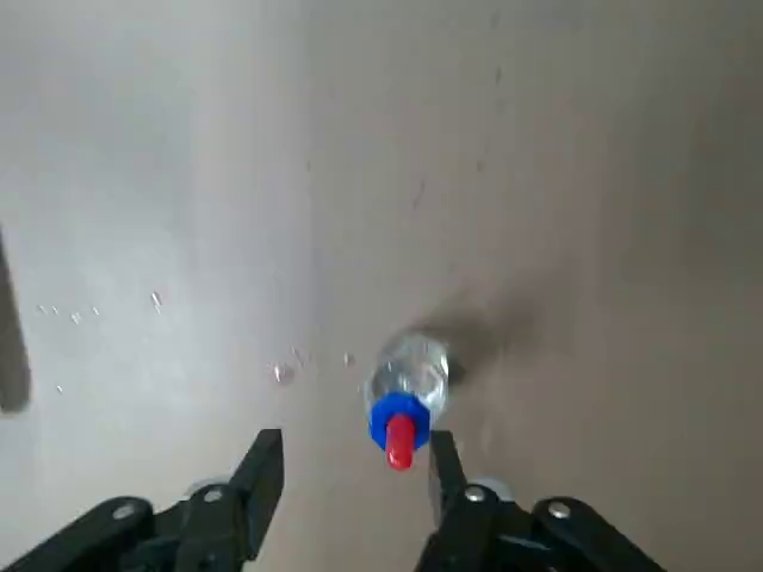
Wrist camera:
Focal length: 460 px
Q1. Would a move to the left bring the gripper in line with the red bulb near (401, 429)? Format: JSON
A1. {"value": false}

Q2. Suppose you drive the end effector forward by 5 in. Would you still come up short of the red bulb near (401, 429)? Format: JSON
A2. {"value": false}

